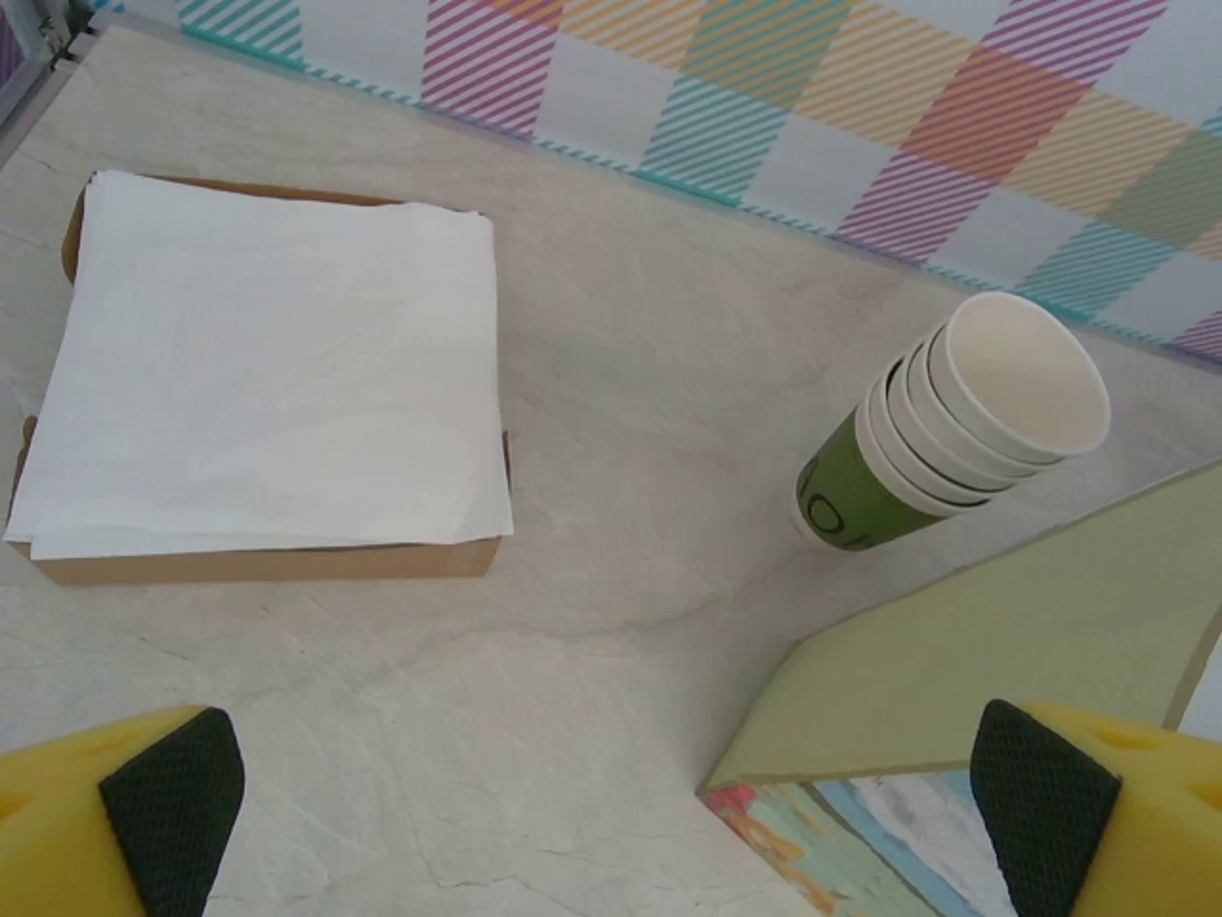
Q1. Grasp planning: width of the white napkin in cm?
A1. 20.1 centimetres.

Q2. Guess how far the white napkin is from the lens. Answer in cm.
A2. 35.7 centimetres.

